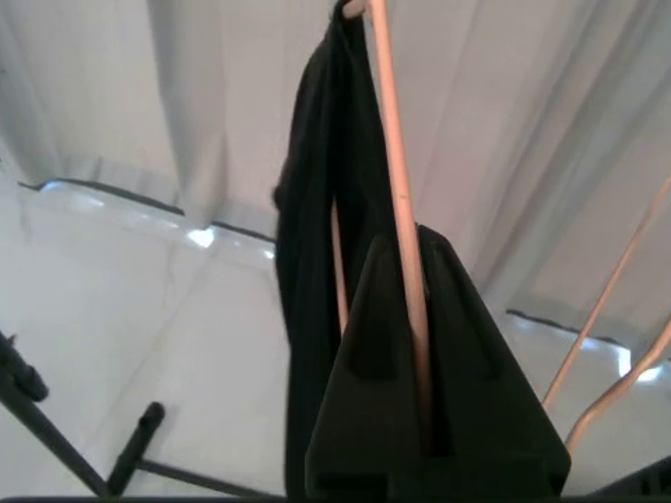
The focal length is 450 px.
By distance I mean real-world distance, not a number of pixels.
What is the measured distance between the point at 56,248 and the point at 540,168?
4.368 feet

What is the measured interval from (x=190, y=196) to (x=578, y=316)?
4.007 feet

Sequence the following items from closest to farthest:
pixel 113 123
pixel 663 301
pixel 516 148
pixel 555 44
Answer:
pixel 555 44 < pixel 516 148 < pixel 663 301 < pixel 113 123

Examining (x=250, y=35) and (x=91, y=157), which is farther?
(x=91, y=157)

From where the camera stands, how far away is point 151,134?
4.355 feet

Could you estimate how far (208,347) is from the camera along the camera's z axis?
1.221 meters

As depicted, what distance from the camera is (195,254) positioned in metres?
1.413

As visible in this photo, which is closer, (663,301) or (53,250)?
(663,301)

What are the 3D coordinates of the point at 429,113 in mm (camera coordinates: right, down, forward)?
(222, -322, 1050)

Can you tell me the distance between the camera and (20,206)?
4.736 ft

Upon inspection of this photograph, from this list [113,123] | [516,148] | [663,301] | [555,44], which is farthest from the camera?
[113,123]

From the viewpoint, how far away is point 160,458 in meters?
1.032

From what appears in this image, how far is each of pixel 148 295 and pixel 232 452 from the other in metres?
0.505

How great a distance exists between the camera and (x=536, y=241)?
3.600ft

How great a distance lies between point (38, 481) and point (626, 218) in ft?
4.679

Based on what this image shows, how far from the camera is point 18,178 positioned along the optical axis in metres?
1.455

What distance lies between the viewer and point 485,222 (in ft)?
3.890

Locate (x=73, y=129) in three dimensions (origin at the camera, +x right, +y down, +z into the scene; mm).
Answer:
(-776, -363, 1399)

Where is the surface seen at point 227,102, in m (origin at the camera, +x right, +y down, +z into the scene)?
(-0.275, -0.381, 1.185)

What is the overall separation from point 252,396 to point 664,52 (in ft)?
3.698

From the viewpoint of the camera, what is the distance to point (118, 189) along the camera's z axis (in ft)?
4.920

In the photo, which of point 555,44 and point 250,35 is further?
point 250,35

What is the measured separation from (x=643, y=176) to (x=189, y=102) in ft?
3.623
